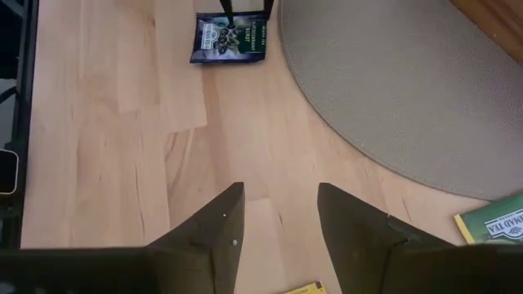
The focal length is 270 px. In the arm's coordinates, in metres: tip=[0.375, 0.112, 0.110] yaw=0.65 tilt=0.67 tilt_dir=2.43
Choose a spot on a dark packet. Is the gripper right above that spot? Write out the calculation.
Dark packet: at (227, 44)
Spot straight below the gripper: (295, 211)
Error right in the picture ≈ -0.063 m
Error up in the picture ≈ 0.168 m
Picture right, in the arm's axes = (cos(yaw), sin(yaw)) = (cos(0.65), sin(0.65)) = (0.796, 0.605)
Picture up, in the arm's axes = (-sin(yaw), cos(yaw)) = (-0.605, 0.796)
Move = error right × picture right + error up × picture up = -0.063 × (0.796, 0.605) + 0.168 × (-0.605, 0.796) = (-0.152, 0.096) m
Goal = tip + move = (0.375, 0.112) + (-0.152, 0.096) = (0.223, 0.208) m
Length of the move = √((-0.152)² + 0.096²) = 0.180 m
Lined up (within 0.02 m)? 0.180 ≥ 0.02, so no
